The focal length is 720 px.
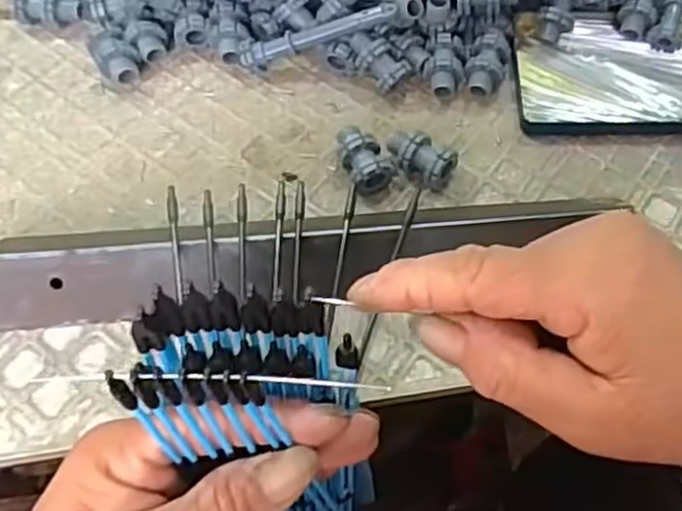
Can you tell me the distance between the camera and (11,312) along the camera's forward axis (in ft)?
1.223

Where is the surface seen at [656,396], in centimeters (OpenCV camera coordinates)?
(8.5, 3.8, 18.7)

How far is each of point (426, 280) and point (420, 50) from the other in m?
0.250

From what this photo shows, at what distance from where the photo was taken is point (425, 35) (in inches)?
16.64

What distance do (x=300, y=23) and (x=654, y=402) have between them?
0.321 meters

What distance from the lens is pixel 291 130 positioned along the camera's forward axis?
42.0cm

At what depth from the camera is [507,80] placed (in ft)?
1.377

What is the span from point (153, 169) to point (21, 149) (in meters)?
0.075

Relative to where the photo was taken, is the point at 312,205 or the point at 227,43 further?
the point at 227,43

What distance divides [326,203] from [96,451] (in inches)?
7.04

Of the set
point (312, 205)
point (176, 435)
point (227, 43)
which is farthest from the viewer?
point (227, 43)

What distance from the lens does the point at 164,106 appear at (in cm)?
43.5

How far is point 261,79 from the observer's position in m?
0.440

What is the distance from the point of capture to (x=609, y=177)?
0.385m

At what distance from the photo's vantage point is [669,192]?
0.377 metres

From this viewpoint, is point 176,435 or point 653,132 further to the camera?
point 653,132

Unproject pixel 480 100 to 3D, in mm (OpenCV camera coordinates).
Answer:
(85, -94, 417)

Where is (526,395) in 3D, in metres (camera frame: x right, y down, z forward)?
(0.053, 0.039, 0.202)

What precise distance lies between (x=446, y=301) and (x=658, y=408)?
6.4 centimetres

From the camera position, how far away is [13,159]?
0.426 meters

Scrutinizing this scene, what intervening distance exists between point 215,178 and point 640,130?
0.247 meters

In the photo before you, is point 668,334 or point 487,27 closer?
point 668,334

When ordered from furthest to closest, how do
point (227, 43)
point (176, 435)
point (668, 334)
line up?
point (227, 43) → point (176, 435) → point (668, 334)
